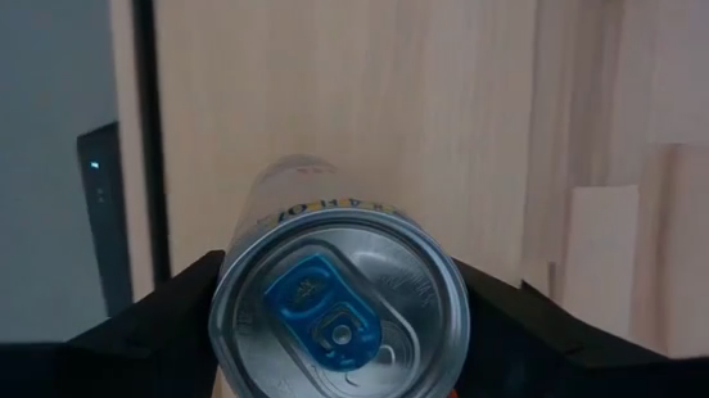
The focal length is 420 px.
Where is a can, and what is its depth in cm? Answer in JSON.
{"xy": [339, 310], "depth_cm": 8.0}
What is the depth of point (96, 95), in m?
1.095
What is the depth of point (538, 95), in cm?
25.7
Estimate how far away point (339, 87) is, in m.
0.218
